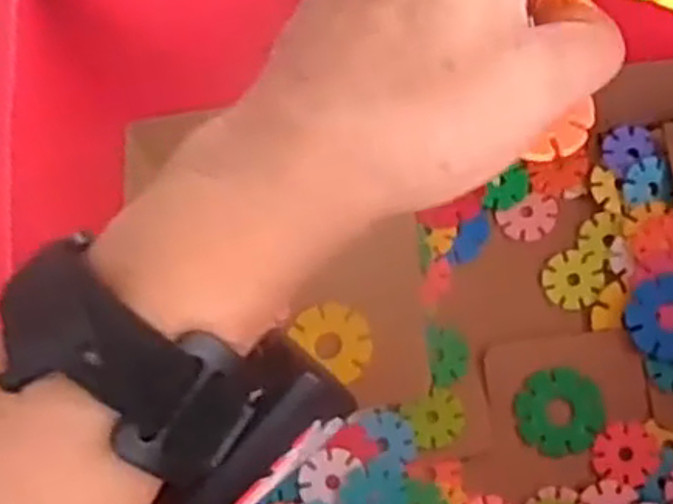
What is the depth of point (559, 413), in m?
0.466
